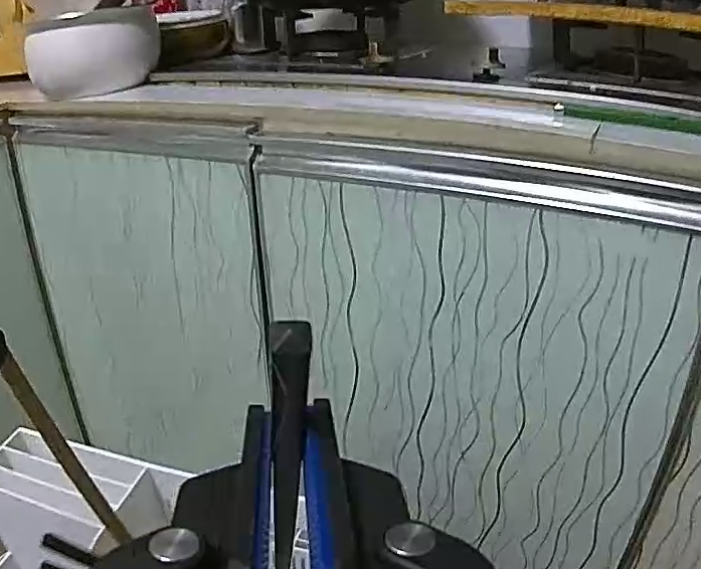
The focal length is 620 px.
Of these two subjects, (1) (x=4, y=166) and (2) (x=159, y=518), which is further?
(1) (x=4, y=166)

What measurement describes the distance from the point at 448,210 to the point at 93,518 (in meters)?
0.373

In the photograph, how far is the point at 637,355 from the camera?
1.609 ft

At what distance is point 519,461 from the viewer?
597mm

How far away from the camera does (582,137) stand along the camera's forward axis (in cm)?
44.7

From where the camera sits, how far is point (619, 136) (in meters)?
0.446

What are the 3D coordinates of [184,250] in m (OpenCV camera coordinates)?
(-0.194, -0.040, 0.707)

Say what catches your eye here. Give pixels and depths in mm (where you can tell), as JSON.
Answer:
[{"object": "black chopstick", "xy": [289, 369]}, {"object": "white utensil holder", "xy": [45, 489], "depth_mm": 316}, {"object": "brown chopstick", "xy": [45, 418]}]

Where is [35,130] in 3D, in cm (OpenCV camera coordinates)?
(-43.3, -21.6, 76.1)

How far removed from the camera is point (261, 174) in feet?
1.992

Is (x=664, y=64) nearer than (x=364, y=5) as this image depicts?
Yes

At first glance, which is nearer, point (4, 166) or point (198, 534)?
point (198, 534)

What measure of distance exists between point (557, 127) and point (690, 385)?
24.4cm

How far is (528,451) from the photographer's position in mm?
586

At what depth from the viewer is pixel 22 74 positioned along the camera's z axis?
0.982 meters

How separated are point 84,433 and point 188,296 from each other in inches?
19.84

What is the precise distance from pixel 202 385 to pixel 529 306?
46.0 cm

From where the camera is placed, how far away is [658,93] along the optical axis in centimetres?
55.2
